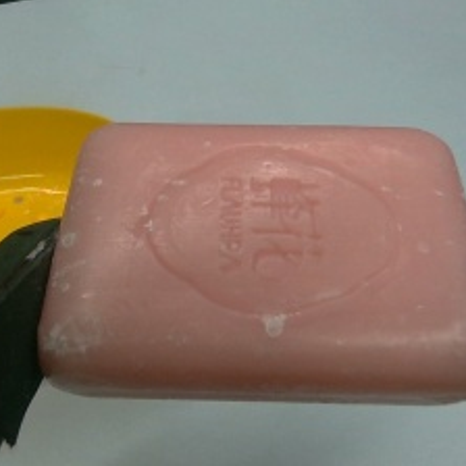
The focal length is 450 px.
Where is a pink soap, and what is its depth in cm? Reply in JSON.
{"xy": [269, 273], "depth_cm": 7.2}
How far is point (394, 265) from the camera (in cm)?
7.3
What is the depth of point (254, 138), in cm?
8.6
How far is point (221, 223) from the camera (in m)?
0.08
